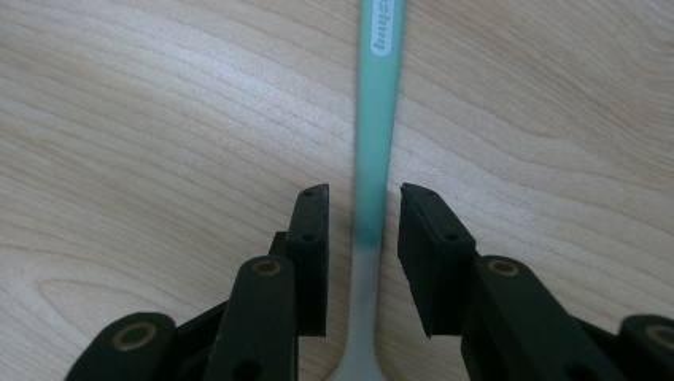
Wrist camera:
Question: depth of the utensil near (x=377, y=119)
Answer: That's 11.9 cm.

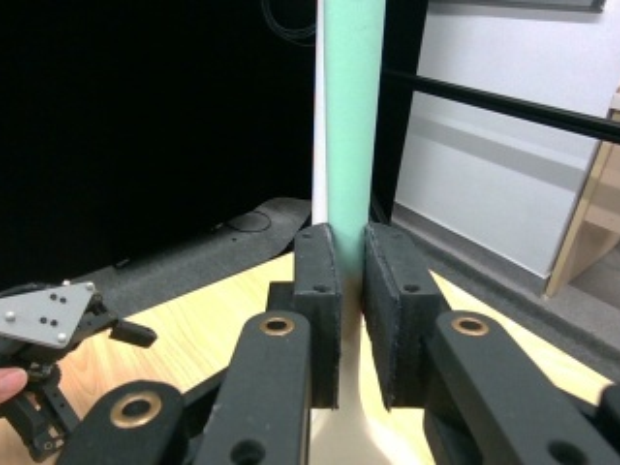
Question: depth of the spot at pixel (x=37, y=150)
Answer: That's 119.0 cm.

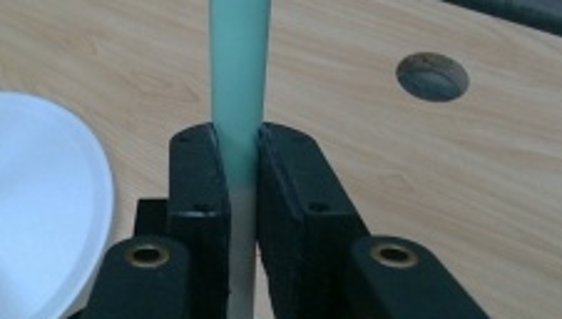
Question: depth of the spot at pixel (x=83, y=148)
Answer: That's 34.4 cm.

